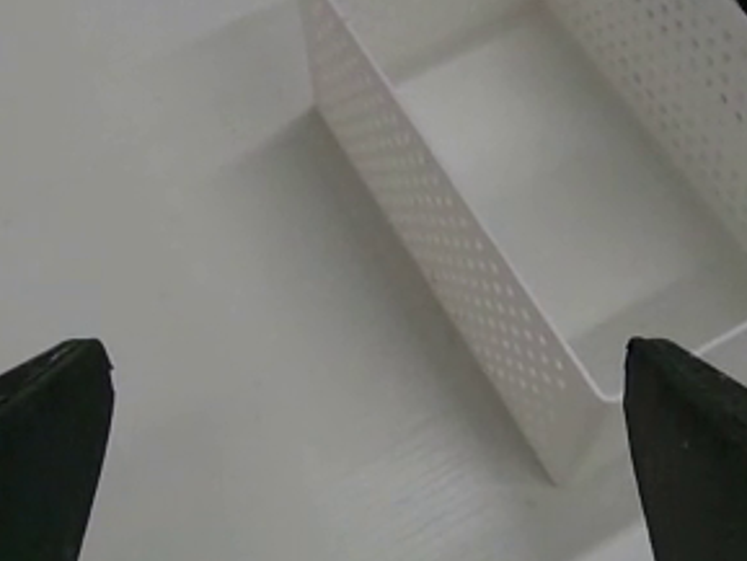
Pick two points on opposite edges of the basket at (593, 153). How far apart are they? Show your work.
Physical span ≈ 14.5 cm
Edge pixels: (402, 237), (744, 19)
Apparent span = sqrt((744 - 402)^2 + (237 - 19)^2) = 406 px
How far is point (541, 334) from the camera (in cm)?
30.0
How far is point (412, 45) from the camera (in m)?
0.436
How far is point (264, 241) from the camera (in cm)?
41.2
